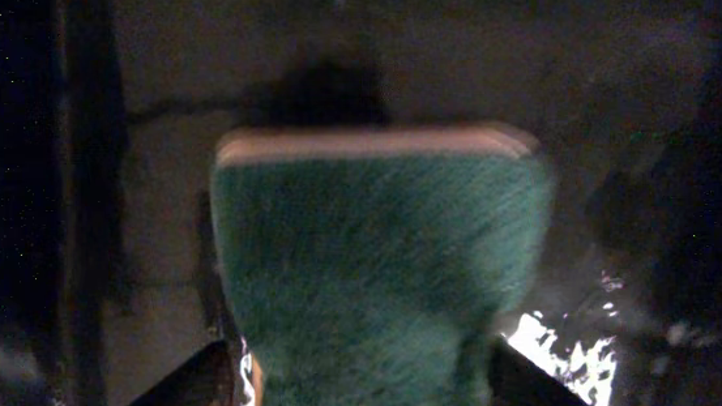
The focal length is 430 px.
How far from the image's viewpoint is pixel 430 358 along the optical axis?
9.1cm

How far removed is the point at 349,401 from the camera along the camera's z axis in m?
0.092

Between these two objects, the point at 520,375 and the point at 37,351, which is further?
the point at 37,351

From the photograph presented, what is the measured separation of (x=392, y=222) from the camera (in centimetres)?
8.6

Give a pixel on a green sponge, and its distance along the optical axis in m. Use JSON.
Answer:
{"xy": [385, 264], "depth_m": 0.088}

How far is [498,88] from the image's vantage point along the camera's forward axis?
10.0cm

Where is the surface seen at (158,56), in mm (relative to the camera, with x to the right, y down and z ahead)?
(-44, -32, 92)

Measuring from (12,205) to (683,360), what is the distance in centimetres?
18.3

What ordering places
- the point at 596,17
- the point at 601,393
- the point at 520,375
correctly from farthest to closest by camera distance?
the point at 601,393, the point at 596,17, the point at 520,375

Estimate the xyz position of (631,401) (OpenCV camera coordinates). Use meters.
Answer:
(0.081, 0.060, 0.124)

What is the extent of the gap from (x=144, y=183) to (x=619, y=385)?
14.1 centimetres

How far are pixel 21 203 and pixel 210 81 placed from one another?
0.052 meters

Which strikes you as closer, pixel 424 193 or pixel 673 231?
pixel 424 193

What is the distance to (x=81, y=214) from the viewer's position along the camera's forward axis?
0.097 meters

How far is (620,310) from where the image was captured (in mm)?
117

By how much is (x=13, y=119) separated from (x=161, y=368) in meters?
0.067

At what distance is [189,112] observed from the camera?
94 millimetres

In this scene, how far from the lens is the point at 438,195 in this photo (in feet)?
0.282
